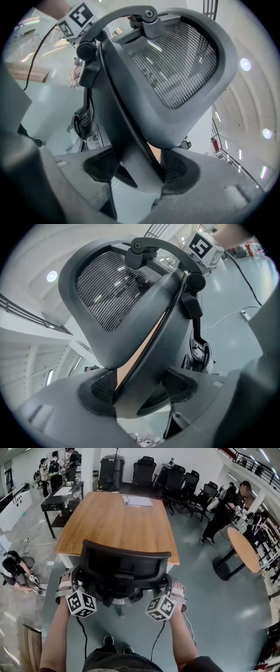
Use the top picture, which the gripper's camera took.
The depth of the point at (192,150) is 2.56 metres.
